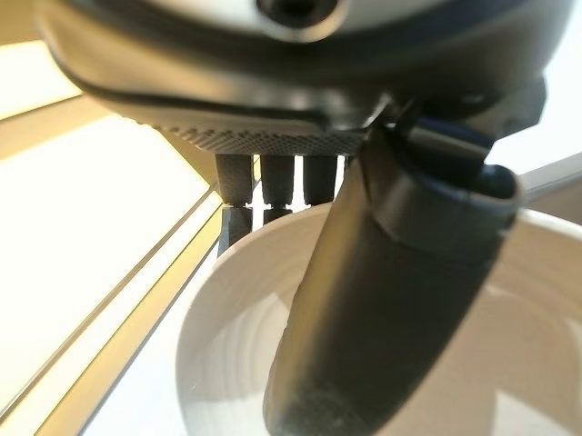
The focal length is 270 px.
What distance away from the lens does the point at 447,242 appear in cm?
5.2

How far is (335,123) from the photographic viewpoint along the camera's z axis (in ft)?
0.208

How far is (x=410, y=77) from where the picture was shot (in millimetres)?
47

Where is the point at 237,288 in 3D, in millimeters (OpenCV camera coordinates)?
(-30, 26, 126)

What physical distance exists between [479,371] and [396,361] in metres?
0.087

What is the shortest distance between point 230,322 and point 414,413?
0.090 m

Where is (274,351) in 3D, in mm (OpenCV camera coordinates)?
(-15, 57, 132)

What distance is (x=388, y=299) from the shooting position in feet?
0.190

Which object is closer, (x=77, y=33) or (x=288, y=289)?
(x=77, y=33)

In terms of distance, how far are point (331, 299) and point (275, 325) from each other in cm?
8.0

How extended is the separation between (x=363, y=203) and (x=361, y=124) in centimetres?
2.0

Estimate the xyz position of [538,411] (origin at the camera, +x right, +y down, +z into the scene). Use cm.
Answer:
(9.7, 7.5, 11.5)

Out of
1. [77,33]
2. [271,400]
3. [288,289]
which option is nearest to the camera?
[77,33]

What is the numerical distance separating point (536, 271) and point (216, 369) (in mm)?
143

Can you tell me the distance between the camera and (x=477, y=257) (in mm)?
56

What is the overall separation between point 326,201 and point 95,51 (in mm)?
97

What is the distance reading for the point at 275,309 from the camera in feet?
0.441

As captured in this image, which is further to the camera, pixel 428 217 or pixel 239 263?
pixel 239 263

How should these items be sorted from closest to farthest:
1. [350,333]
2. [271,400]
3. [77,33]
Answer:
[77,33], [350,333], [271,400]

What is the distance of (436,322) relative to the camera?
0.062 metres

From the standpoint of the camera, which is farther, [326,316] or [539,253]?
[539,253]

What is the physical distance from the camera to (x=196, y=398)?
126 millimetres

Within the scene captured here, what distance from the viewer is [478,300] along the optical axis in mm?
122
